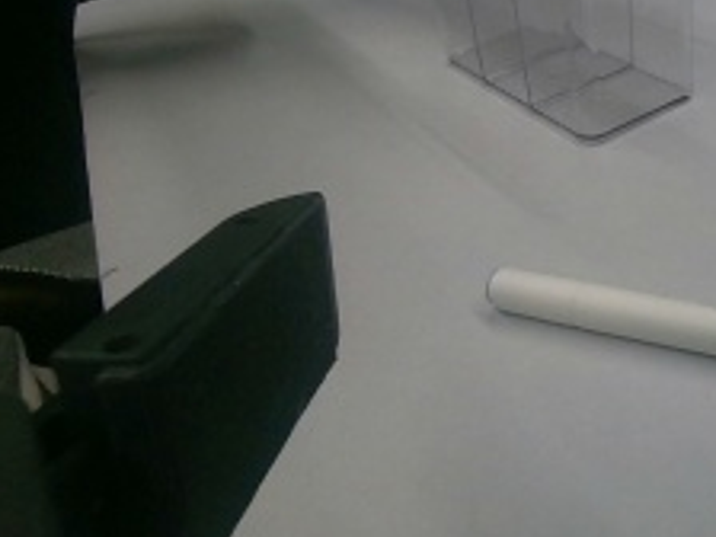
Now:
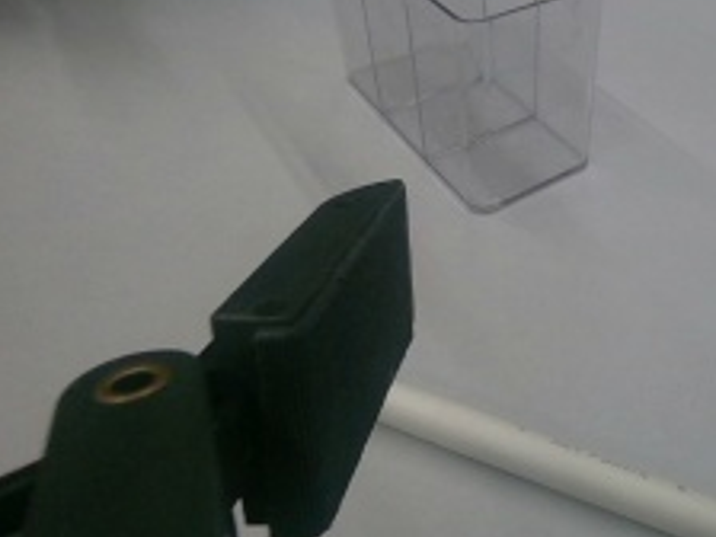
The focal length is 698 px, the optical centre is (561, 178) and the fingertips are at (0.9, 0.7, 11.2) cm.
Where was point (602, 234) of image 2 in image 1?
out of view
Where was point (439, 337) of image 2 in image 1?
[567, 243]
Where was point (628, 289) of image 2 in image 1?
out of view
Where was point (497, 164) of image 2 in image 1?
[602, 101]
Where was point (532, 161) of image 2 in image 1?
[635, 97]
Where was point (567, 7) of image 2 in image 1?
out of view
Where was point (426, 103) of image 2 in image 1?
[530, 63]
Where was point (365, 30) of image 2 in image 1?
[467, 3]
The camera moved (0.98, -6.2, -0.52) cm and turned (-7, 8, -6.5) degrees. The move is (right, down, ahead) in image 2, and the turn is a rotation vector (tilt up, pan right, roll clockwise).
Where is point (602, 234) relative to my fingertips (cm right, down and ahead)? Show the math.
In image 1: out of view, so can't triangulate
Depth ~ 27.5 cm
Right of the camera = (x - centre x) * depth / focal length = (602 - 561) * 27.5 / 698 = 1.6 cm
Down from the camera = (y - centre y) * depth / focal length = (234 - 178) * 27.5 / 698 = 2.2 cm
From the fingertips = (right, down, depth) - fingertips = (1.6, 2.2, 27.5) - (0.9, 0.7, 11.2) = (0.7, 1.5, 16.3) cm
Would the fingertips close on that exact spot? no
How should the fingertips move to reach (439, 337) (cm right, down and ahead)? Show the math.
In image 1: (567, 243)
Lens distortion: small
Without the rotation = (567, 243) rotated by (7, -8, 6.5) degrees = (467, 152)
Shift in y = 152 - 337 = -185 px
Pixels from centre = 152 - 178 = -26 px
Depth = (focal length * move down - pixels from centre * move ahead) / shift = (698 * (-6.2) - (-26) * (-0.52)) / (-185) = (-4327.6 - 13.52) / (-185) = -4341.12 / (-185) = 23.5 cm
Right of the camera = (x - centre x) * depth / focal length = (439 - 561) * 23.5 / 698 = -4.1 cm
Down from the camera = (y - centre y) * depth / focal length = (337 - 178) * 23.5 / 698 = 5.4 cm
From the fingertips = (right, down, depth) - fingertips = (-4.1, 5.4, 23.5) - (0.9, 0.7, 11.2) = (-5.0, 4.7, 12.3) cm
Would the fingertips close on that exact spot? no
